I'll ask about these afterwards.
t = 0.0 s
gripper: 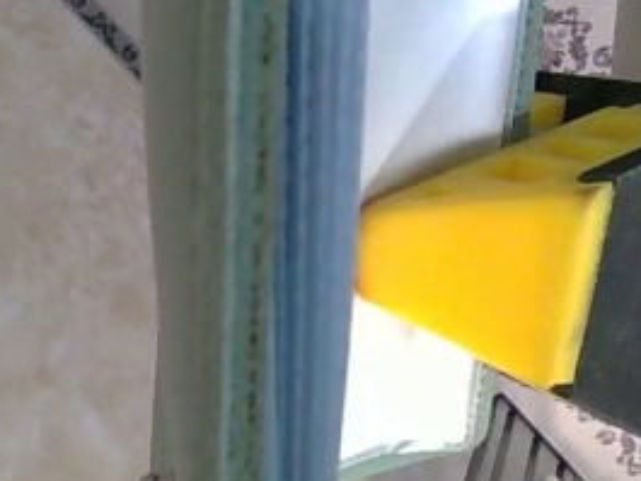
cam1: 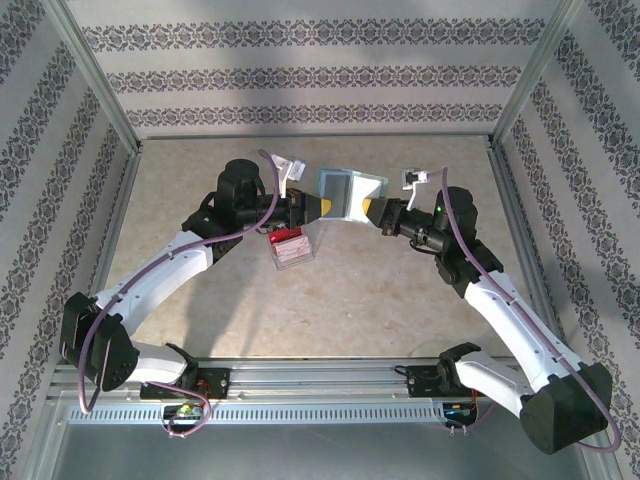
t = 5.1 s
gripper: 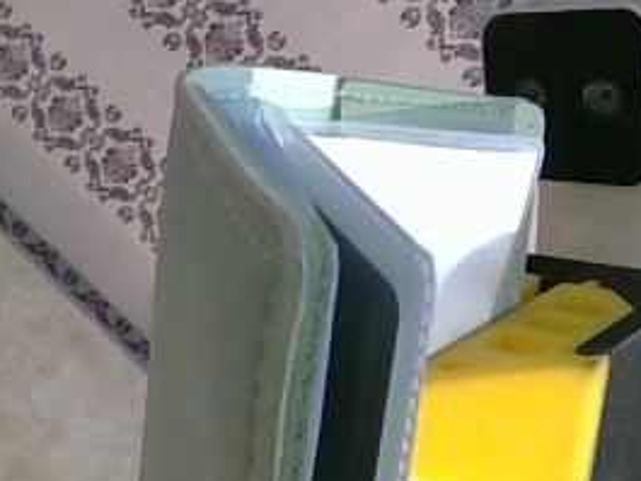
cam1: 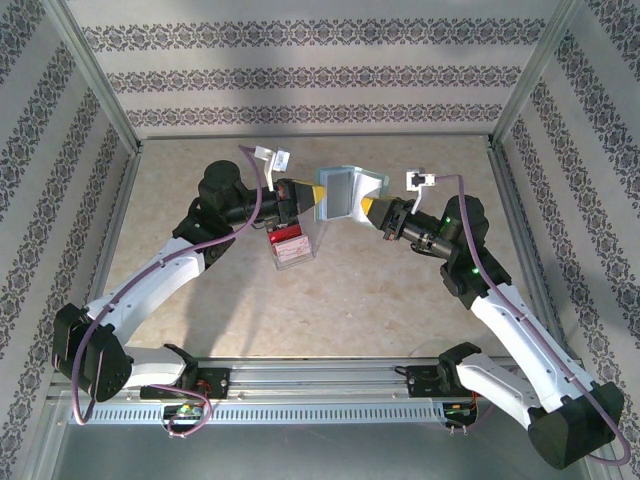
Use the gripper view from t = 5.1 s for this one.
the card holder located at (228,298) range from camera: 87 mm
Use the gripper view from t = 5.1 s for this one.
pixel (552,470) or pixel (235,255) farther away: Pixel (552,470)
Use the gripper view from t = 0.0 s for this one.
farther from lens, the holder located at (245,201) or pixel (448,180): Pixel (448,180)
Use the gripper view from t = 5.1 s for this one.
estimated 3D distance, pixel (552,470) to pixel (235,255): 101 mm
